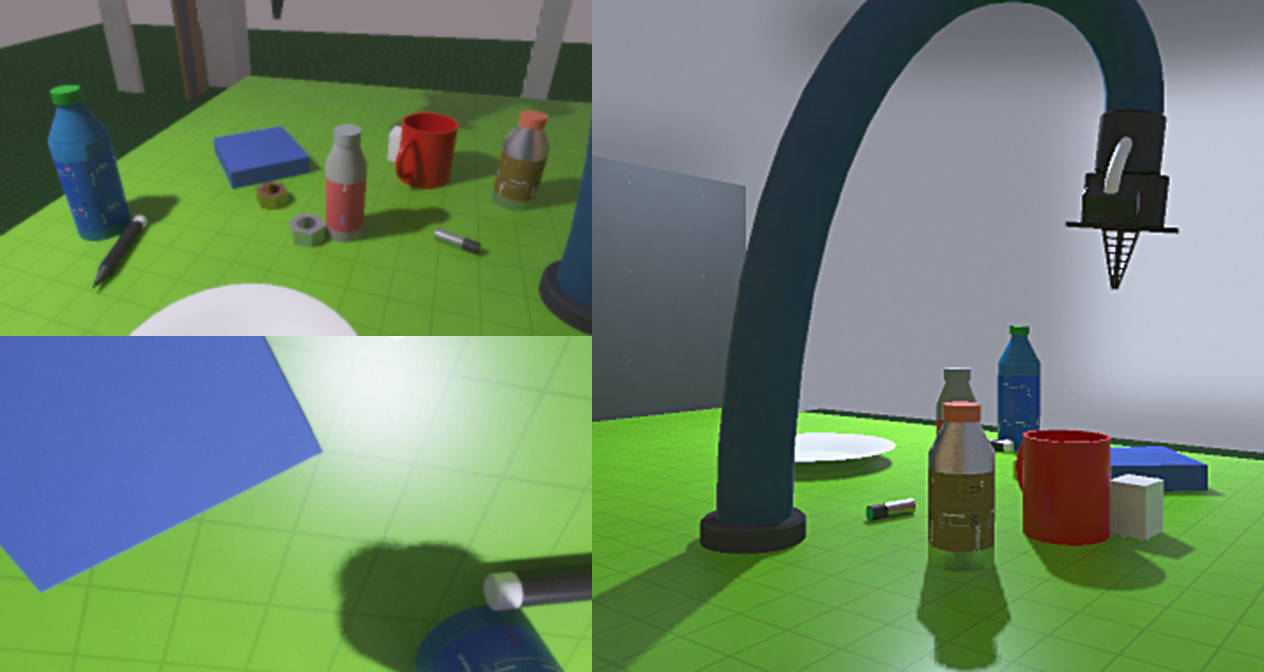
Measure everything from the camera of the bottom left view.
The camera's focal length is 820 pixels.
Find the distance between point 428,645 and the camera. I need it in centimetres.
43.3 cm
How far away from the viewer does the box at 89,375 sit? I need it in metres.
0.286 m
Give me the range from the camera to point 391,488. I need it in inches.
14.9 in
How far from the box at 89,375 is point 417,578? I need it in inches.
7.9 in
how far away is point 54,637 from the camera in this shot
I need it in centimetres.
38.7 cm
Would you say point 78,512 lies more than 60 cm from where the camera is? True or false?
false
